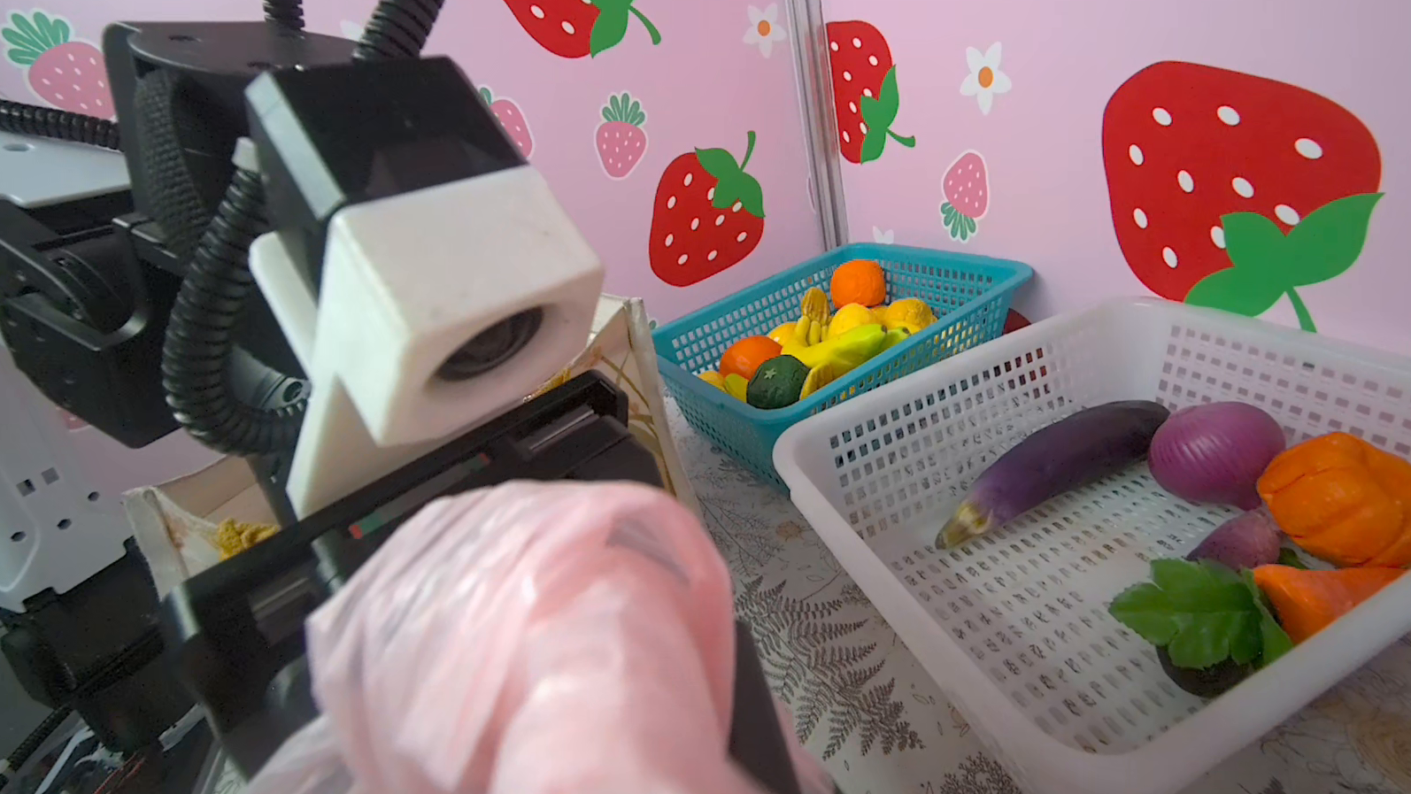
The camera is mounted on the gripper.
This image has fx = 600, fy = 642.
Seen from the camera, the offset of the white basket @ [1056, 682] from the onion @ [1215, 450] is 13 cm left, 11 cm down and 5 cm back.
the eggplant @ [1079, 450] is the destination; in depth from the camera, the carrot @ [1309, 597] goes farther
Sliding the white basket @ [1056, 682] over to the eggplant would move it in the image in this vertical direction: up.
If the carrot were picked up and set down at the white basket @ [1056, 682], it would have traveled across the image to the left.
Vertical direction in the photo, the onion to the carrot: down.
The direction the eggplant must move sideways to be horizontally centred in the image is left.
